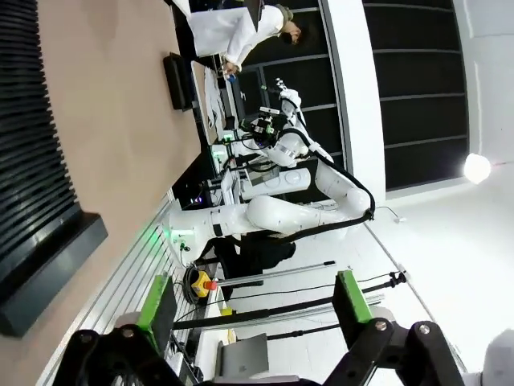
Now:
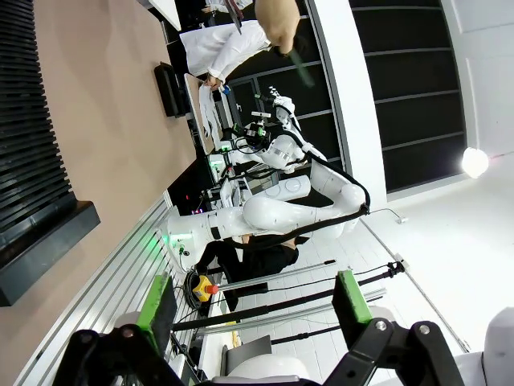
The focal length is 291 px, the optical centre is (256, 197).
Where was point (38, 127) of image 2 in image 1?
[41, 133]
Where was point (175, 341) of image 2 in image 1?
[173, 338]
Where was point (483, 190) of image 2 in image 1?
[482, 195]
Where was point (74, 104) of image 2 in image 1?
[80, 103]
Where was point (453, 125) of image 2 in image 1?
[456, 128]
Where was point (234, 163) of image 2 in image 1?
[236, 155]
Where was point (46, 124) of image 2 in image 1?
[50, 129]
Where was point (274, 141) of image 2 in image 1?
[281, 138]
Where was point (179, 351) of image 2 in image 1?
[177, 349]
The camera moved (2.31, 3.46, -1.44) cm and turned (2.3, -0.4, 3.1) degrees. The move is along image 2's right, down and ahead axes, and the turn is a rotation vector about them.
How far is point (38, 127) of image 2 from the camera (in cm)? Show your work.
Same point in image 1: (41, 133)
Lens distortion: too large to triangulate
Estimated depth ≈ 25.3 cm
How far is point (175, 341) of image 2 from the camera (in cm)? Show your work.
Same point in image 1: (173, 338)
Lens distortion: too large to triangulate
Estimated depth ≈ 73.9 cm
